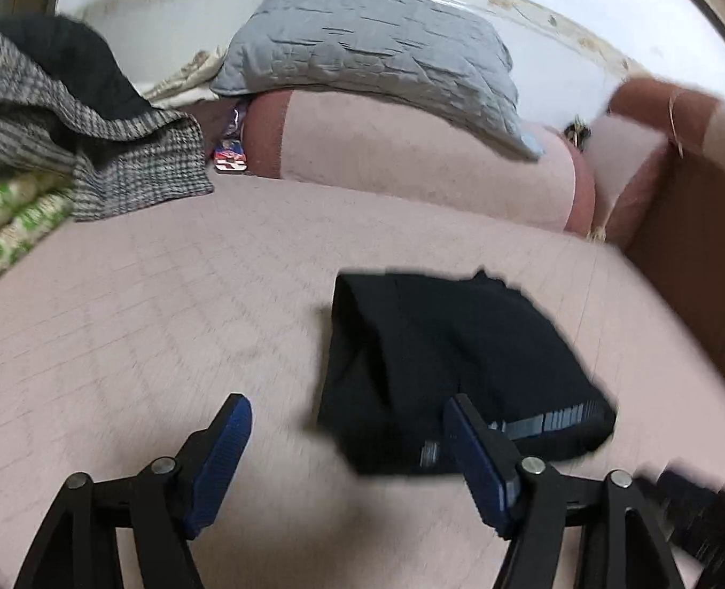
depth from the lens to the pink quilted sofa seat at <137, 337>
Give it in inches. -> 8.4 inches.
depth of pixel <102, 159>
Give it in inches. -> 15.0 inches.
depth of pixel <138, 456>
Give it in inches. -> 5.5 inches.
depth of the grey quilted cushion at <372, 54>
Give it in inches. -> 19.0 inches.
